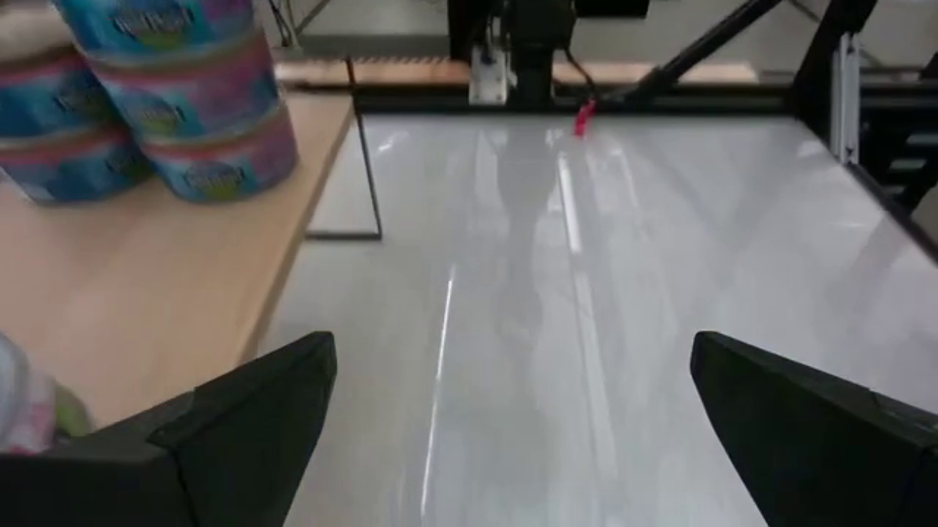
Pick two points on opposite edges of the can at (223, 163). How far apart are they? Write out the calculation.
Actual span ≈ 3.5 cm
Edge pixels: (216, 137), (233, 198)
Apparent span = sqrt((233 - 216)^2 + (198 - 137)^2) = 63 px
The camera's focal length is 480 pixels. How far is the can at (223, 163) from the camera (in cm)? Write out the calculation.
Depth = focal length * actual span / apparent span = 480 * 3.5 / 63 = 26.7 cm
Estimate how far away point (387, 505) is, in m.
0.291
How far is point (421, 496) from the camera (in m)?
0.295
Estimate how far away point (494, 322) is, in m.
0.391
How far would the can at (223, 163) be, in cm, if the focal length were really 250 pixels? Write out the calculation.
Depth = focal length * actual span / apparent span = 250 * 3.5 / 63 = 13.9 cm
